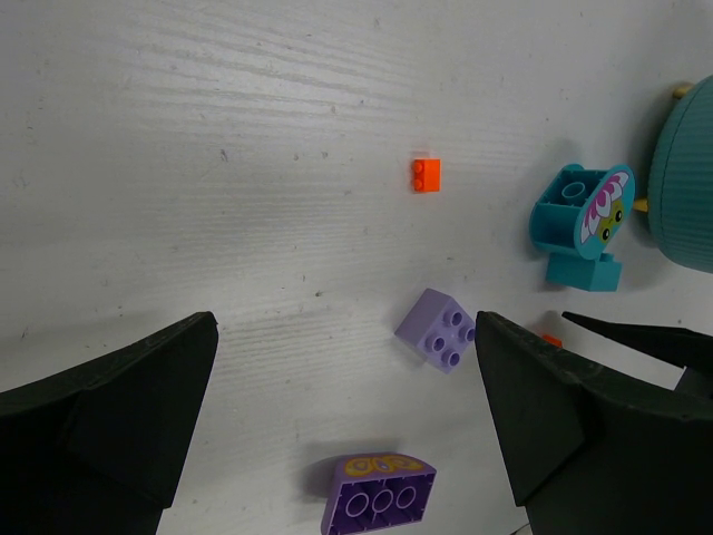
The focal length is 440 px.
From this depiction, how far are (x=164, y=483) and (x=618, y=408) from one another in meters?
0.11

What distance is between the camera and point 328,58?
0.18 metres

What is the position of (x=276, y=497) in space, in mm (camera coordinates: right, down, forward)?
(-41, 112, 216)

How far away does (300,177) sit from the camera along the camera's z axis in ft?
0.61

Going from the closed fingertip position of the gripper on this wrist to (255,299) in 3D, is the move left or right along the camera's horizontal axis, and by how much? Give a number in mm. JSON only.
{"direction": "left", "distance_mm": 39}

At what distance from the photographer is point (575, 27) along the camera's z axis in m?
0.25

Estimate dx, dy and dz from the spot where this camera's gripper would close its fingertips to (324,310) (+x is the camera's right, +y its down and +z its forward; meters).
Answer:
(-0.011, 0.001, 0.057)

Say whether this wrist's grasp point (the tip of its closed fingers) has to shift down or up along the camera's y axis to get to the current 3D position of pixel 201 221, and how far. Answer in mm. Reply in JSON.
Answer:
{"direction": "up", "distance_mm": 37}

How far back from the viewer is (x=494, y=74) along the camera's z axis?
228mm

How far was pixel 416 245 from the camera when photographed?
22.6 centimetres

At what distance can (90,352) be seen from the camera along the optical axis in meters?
0.16

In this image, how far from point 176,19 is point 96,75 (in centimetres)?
3.3

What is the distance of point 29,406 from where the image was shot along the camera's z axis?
2.85 inches

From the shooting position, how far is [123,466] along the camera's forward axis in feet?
0.31

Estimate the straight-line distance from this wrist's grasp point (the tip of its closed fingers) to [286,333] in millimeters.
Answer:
57

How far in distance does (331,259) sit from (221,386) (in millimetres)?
74

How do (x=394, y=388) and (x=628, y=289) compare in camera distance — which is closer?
(x=394, y=388)

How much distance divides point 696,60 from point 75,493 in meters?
0.44

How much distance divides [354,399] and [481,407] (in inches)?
4.04

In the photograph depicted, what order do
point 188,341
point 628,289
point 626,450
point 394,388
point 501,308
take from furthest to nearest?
point 628,289 → point 501,308 → point 394,388 → point 188,341 → point 626,450

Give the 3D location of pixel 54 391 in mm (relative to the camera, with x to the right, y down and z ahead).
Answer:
(-58, 22, 82)

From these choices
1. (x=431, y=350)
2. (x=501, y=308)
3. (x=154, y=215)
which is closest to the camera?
(x=154, y=215)

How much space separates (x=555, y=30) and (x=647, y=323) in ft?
0.88

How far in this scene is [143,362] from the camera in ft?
0.33

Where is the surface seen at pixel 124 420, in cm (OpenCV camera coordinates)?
(-5.1, 3.2, 9.4)

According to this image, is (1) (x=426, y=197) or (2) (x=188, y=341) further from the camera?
(1) (x=426, y=197)

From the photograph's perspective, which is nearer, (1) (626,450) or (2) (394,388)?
(1) (626,450)
